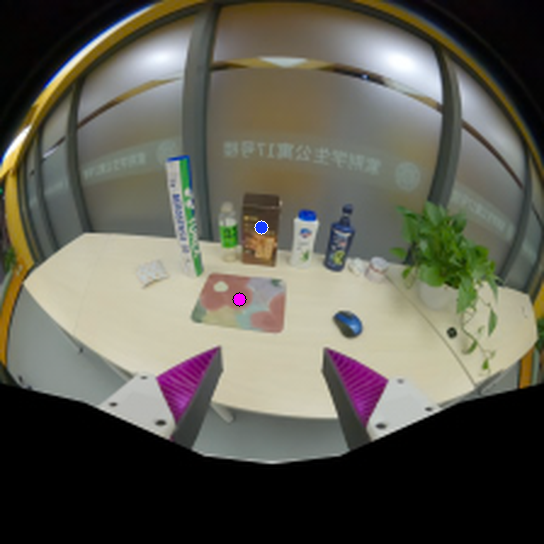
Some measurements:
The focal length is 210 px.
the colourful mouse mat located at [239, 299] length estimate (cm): 25
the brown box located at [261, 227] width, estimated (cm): 11
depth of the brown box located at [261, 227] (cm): 65
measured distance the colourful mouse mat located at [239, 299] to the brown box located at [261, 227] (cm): 23
